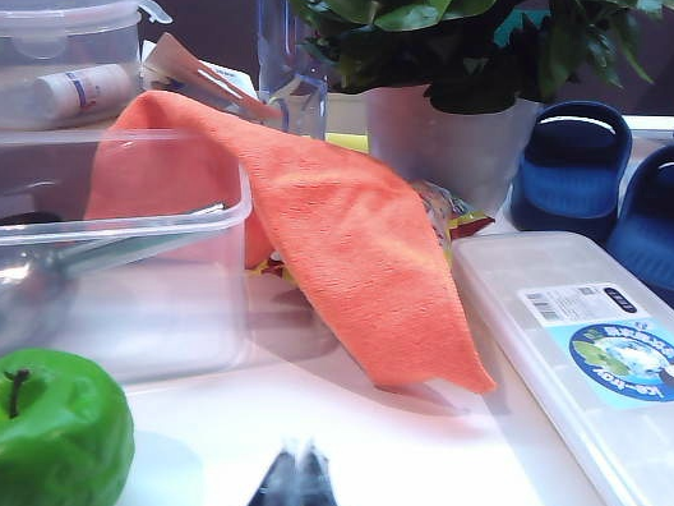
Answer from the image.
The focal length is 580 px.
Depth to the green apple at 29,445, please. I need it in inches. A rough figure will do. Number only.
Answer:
8
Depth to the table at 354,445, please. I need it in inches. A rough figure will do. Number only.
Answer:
12
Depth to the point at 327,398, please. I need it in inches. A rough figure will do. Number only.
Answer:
13
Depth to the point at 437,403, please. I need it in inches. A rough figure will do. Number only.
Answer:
13
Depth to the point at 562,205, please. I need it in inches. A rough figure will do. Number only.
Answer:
19
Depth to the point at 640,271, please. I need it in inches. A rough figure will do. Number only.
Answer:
16
